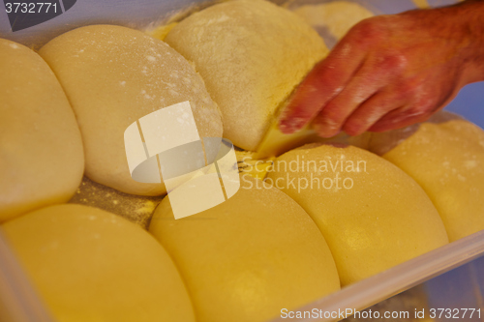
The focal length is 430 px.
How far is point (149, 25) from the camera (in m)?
0.49
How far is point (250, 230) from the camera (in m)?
0.36
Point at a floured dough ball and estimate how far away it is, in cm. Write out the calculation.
Pixel: (123, 93)
Edge pixels: (76, 29), (164, 191)
Apparent size = sqrt((164 - 76)^2 + (191 - 29)^2) = 184 px
Real size ≈ 16.0 cm
Distance = focal length * real size / apparent size = 430 * 16.0 / 184 = 37.4 cm
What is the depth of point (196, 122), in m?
0.39
